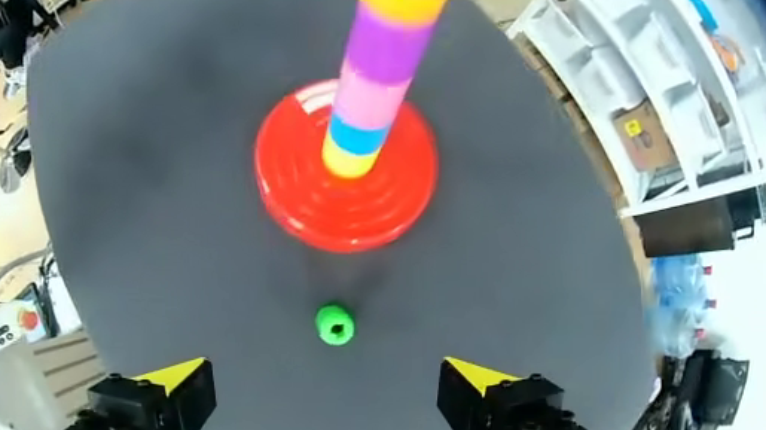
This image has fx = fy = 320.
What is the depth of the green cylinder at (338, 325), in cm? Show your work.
True size: about 2.9 cm
Opposite edges: (316, 325), (354, 325)
Apparent size = 354 - 316 = 38 px
Distance = focal length * true size / apparent size = 320 * 2.9 / 38 = 24.4 cm
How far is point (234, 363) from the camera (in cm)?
27.1
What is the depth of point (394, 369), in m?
0.282
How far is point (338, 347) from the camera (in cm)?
28.0
